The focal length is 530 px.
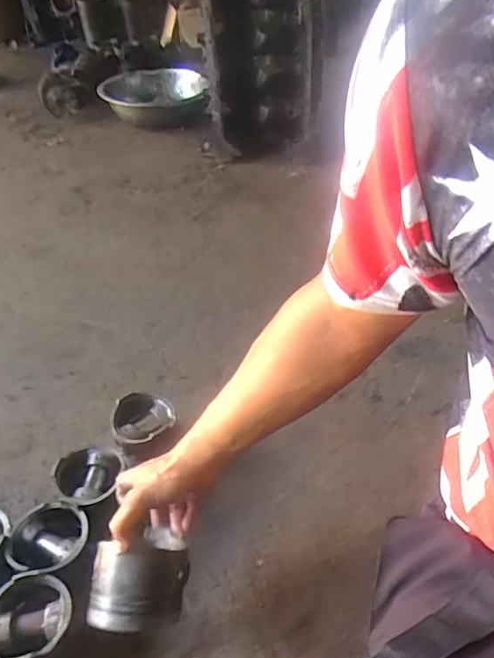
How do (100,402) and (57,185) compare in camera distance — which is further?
(57,185)

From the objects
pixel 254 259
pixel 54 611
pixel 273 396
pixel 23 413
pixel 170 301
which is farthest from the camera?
pixel 254 259

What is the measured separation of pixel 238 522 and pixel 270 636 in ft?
0.505

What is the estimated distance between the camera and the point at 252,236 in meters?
1.328

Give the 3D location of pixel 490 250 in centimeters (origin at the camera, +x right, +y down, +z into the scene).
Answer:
(9.4, -3.0, 20.2)

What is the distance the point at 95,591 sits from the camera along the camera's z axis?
0.547 m

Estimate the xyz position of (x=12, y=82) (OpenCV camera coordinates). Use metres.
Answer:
(-0.942, -0.995, 2.283)

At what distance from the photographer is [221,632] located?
636 millimetres

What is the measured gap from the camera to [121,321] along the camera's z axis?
1074 mm

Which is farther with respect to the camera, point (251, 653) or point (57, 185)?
point (57, 185)

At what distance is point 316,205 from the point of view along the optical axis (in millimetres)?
1424

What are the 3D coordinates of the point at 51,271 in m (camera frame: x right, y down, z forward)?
(-0.436, -0.128, 1.237)

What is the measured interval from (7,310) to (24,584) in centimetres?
65.8

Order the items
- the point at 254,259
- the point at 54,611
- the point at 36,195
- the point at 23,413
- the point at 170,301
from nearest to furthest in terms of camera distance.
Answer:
the point at 54,611 → the point at 23,413 → the point at 170,301 → the point at 254,259 → the point at 36,195

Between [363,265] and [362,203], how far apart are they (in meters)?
0.038

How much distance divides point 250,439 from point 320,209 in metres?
0.989

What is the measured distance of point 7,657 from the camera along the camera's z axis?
1.812ft

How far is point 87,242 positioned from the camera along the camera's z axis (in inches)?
52.18

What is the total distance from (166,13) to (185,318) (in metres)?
1.819

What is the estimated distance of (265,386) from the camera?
0.473 m

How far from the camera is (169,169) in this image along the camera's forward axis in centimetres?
159.3

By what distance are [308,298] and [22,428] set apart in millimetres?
644

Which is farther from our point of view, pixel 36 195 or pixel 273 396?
pixel 36 195
